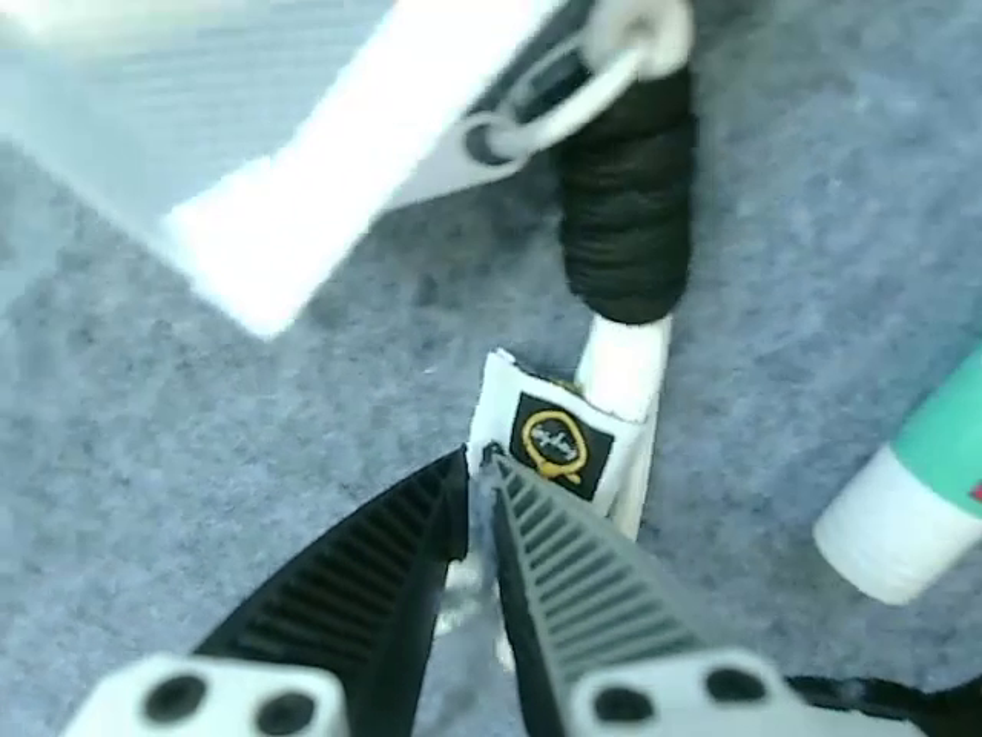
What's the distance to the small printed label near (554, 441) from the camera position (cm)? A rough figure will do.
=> 12 centimeters
